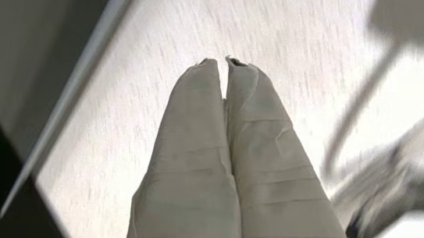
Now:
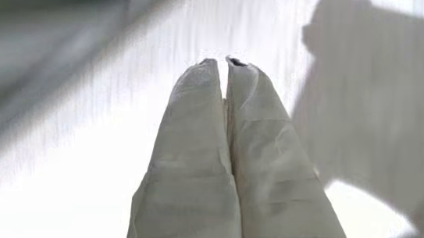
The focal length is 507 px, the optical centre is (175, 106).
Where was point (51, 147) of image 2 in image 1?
[138, 42]
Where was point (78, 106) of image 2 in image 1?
[148, 6]
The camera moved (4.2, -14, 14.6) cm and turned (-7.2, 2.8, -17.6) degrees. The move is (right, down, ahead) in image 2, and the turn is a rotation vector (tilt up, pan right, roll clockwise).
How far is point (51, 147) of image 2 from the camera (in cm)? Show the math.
In image 1: (138, 42)
Lens distortion: small
Corrected for the turn = (138, 42) rotated by (7.2, -2.8, 17.6) degrees = (144, -36)
Shift in y = -36 - 147 = -183 px
Pixels from centre = -36 - 106 = -142 px
Depth = (focal length * move down - pixels from centre * move ahead) / shift = (507 * (-14) - (-142) * 14.6) / (-183) = (-7098 - (-2073.2)) / (-183) = -5024.8 / (-183) = 27.5 cm
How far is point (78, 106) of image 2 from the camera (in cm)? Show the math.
In image 1: (148, 6)
Lens distortion: small
Corrected for the turn = (148, 6) rotated by (7.2, -2.8, 17.6) degrees = (165, -69)
Shift in y = -69 - 106 = -175 px
Pixels from centre = -69 - 106 = -175 px
Depth = (focal length * move down - pixels from centre * move ahead) / shift = (507 * (-14) - (-175) * 14.6) / (-175) = (-7098 - (-2555)) / (-175) = -4543 / (-175) = 26.0 cm
